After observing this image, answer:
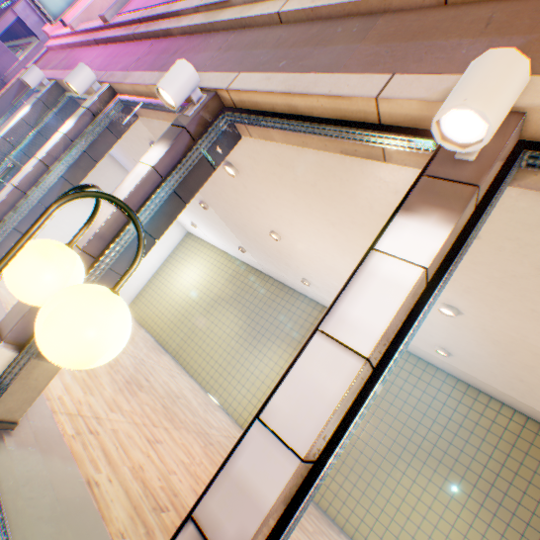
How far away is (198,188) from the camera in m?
3.89

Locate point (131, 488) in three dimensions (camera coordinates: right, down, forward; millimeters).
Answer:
(-1676, 2627, 3670)

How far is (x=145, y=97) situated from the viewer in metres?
4.84

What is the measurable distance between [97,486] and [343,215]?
4.45 m

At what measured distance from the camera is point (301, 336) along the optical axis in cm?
978

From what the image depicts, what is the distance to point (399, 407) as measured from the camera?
786 cm

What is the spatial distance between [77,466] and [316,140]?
4.37m

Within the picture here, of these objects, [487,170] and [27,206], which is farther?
[27,206]

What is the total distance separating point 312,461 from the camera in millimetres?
1594

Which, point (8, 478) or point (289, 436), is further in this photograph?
point (8, 478)

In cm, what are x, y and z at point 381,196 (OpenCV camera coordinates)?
(124, -82, 362)

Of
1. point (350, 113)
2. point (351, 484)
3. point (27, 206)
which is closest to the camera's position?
point (350, 113)

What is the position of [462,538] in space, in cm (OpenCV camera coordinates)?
(384, 538, 634)

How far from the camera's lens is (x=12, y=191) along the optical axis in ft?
15.8

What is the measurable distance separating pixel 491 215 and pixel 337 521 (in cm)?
764

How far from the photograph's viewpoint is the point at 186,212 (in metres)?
11.1

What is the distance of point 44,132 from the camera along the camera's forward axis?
7098mm

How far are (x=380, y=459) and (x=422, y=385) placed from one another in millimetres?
2054

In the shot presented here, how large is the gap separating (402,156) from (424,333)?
4897 millimetres

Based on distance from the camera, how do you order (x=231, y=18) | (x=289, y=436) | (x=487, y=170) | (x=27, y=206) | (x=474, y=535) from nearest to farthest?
1. (x=289, y=436)
2. (x=487, y=170)
3. (x=231, y=18)
4. (x=27, y=206)
5. (x=474, y=535)

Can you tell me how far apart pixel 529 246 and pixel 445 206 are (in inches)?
69.3

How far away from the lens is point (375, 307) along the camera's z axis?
1684mm

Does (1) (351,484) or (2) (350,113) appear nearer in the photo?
(2) (350,113)
